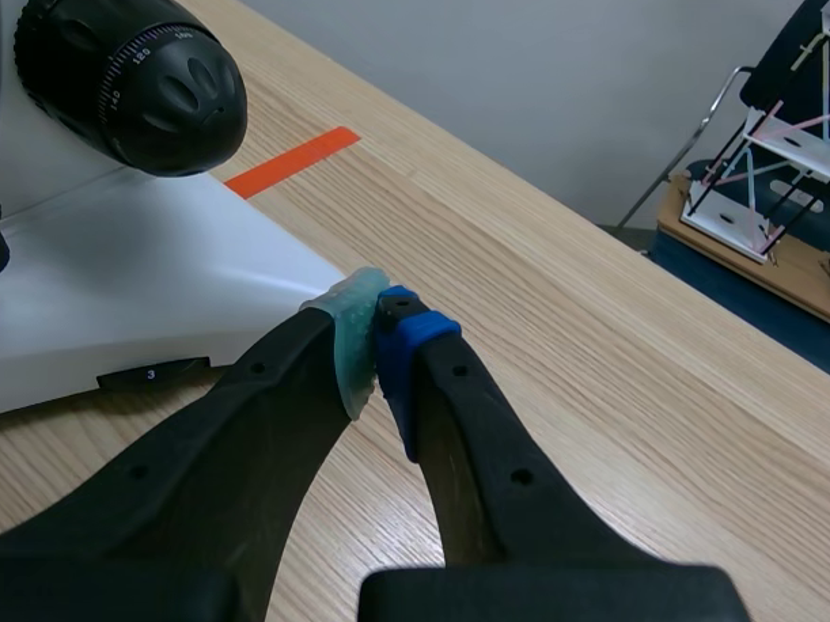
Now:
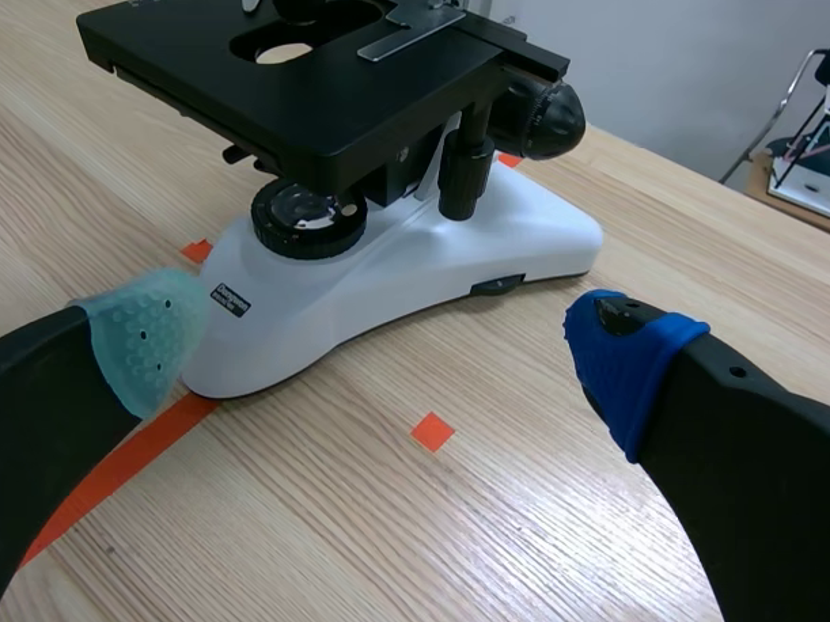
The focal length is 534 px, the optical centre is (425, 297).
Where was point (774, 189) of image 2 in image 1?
[687, 217]
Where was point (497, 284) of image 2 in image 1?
[147, 374]
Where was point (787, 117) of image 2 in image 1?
[708, 137]
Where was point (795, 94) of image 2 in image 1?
[718, 112]
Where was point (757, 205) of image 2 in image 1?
[626, 252]
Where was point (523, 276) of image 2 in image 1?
[206, 360]
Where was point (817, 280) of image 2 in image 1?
[684, 369]
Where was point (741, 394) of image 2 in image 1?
on the gripper
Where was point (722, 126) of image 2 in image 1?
[644, 141]
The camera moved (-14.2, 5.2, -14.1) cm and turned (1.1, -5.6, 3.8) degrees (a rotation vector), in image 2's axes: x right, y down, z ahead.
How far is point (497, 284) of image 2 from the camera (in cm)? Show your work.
Match in image 1: (147, 374)
Lens distortion: small
Without the rotation = (147, 374) rotated by (-1.1, 5.6, -3.8) degrees = (215, 397)
Shift in x = 215 - 497 = -282 px
Pixels from centre = 215 - 425 = -210 px
Depth = (focal length * move right - pixels from centre * move ahead) / shift = (534 * (-14.2) - (-210) * (-14.1)) / (-282) = (-7582.8 - 2961) / (-282) = -10543.8 / (-282) = 37.4 cm
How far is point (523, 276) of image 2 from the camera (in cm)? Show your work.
Match in image 1: (206, 360)
Lens distortion: small
Without the rotation = (206, 360) rotated by (-1.1, 5.6, -3.8) degrees = (269, 380)
Shift in x = 269 - 523 = -254 px
Pixels from centre = 269 - 425 = -156 px
Depth = (focal length * move right - pixels from centre * move ahead) / shift = (534 * (-14.2) - (-156) * (-14.1)) / (-254) = (-7582.8 - 2199.6) / (-254) = -9782.4 / (-254) = 38.5 cm
